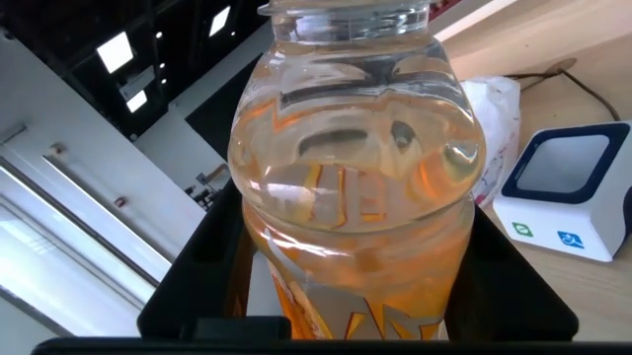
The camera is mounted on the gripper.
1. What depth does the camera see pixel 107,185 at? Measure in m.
2.89
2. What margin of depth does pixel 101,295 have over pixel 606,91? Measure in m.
2.41
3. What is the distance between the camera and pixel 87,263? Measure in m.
2.81
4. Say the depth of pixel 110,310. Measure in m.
2.88
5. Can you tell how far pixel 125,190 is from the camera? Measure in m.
2.95
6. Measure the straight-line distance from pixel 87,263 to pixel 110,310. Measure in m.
0.47
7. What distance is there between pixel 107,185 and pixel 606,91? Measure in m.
3.34
